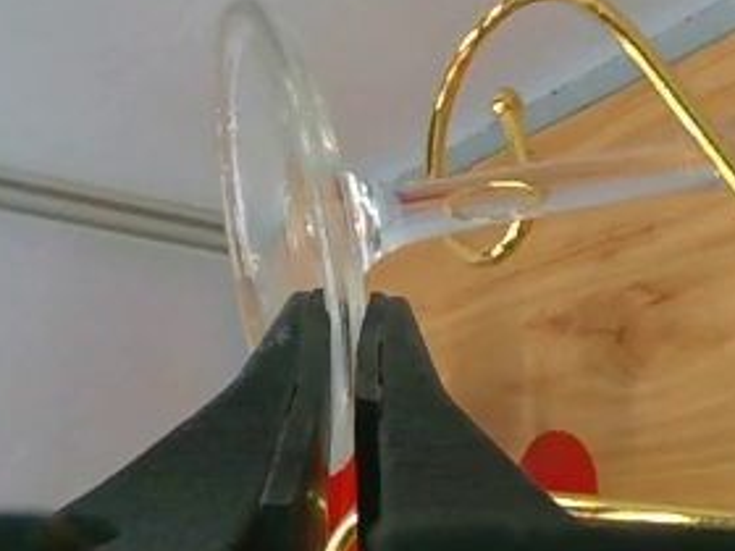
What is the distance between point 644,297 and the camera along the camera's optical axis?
0.65 metres

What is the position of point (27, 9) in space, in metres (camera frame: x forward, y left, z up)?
(0.690, 0.210, 0.165)

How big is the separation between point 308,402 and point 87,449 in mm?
900

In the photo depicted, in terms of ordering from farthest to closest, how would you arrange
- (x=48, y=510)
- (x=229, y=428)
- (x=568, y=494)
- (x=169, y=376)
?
(x=169, y=376)
(x=48, y=510)
(x=568, y=494)
(x=229, y=428)

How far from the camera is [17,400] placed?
94.3cm

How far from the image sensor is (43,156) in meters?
0.92

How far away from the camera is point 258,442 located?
3.74 inches

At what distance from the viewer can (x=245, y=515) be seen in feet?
0.26

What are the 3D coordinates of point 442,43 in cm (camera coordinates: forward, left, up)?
(71.4, -4.8, 14.9)

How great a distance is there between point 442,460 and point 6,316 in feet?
3.00

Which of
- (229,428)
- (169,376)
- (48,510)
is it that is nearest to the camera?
(229,428)

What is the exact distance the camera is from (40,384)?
95.4cm

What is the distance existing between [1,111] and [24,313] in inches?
7.77

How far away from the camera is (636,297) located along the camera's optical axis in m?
0.65

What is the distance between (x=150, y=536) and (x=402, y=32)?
65.1 centimetres

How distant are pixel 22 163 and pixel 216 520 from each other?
0.91m

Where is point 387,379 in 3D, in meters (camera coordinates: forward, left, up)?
(0.110, -0.002, -0.010)

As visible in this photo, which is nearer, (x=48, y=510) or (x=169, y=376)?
(x=48, y=510)

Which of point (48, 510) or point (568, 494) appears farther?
point (48, 510)

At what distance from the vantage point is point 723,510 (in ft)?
1.88

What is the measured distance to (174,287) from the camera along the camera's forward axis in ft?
3.40

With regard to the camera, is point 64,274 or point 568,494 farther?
point 64,274

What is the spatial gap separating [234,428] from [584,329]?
1.986 feet
